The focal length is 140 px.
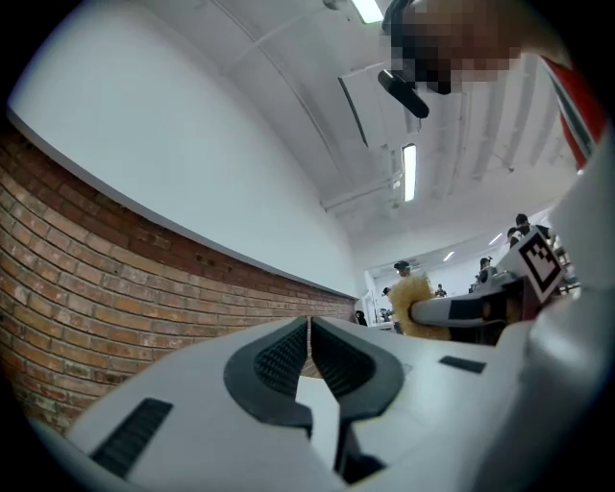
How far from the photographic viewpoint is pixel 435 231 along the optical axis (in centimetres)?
294.3

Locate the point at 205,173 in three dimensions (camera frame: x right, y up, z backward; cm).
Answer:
(-54.9, 38.8, -63.4)

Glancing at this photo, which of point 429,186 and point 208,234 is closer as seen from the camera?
point 208,234

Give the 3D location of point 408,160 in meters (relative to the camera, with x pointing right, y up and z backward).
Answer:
(1.491, 1.258, -1.711)

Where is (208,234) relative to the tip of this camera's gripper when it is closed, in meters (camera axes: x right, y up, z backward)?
(-0.472, 0.104, -0.487)

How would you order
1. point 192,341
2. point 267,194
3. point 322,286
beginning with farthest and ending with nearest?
point 322,286 > point 267,194 > point 192,341

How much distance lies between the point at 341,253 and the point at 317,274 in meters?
1.365

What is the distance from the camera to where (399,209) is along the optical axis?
3375 mm

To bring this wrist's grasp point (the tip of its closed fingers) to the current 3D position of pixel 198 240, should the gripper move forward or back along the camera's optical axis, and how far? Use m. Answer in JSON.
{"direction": "forward", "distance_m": 0.498}

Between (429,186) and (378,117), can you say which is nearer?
(378,117)

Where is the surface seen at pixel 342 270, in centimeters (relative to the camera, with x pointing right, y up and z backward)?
(61.5, -43.9, -251.8)

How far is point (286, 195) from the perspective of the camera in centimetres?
140.6

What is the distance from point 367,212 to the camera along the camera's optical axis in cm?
322.5

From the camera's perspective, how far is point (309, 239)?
1613 mm

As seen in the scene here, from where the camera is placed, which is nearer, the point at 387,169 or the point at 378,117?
the point at 378,117

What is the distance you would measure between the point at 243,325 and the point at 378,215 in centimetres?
355.4

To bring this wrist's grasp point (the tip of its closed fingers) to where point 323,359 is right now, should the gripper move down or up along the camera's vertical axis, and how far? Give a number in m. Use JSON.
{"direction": "down", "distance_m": 0.026}

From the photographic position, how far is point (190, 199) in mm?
545

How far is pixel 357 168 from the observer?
7.763 feet

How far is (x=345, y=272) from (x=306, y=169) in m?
1.948

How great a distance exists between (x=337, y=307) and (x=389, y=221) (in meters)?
2.703

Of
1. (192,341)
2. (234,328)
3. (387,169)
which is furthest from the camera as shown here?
(387,169)

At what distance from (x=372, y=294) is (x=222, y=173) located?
4514mm

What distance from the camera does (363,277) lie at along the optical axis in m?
3.501

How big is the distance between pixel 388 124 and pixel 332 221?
1.852 m

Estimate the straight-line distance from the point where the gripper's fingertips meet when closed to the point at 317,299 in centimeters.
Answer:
171.2

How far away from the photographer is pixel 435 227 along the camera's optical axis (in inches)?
116.54
